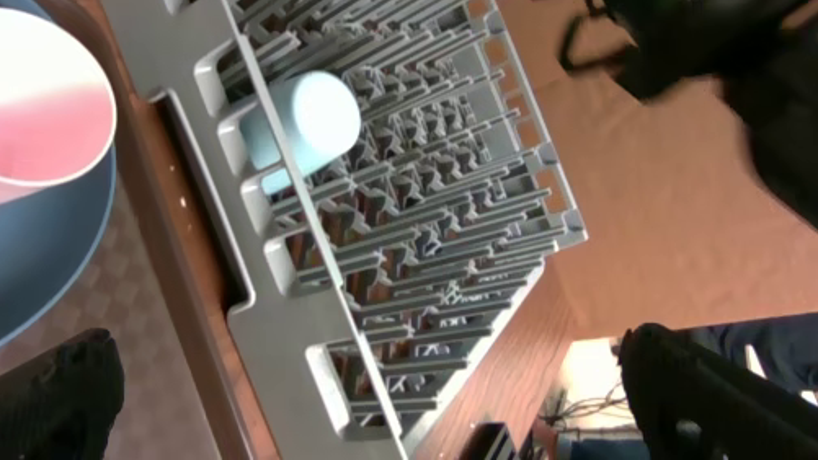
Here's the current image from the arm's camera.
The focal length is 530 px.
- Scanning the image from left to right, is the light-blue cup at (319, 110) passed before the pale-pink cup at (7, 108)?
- No.
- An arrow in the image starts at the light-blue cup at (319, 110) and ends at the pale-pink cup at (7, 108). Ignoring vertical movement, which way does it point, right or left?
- Left.
